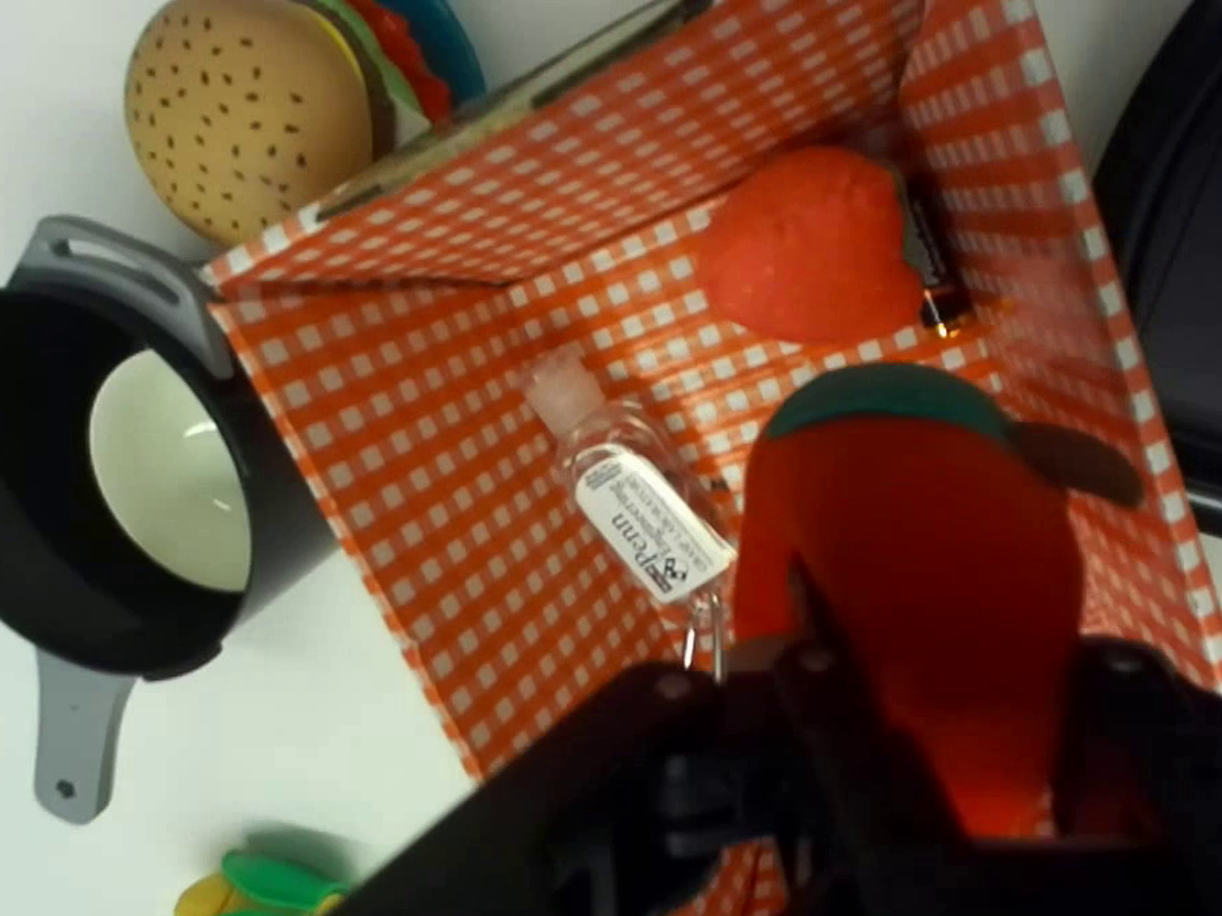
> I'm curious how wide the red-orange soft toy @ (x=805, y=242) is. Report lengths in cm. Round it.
5 cm
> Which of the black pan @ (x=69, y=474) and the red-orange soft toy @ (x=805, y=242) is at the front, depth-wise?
the red-orange soft toy
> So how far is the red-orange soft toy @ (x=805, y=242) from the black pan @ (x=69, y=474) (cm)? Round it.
26 cm
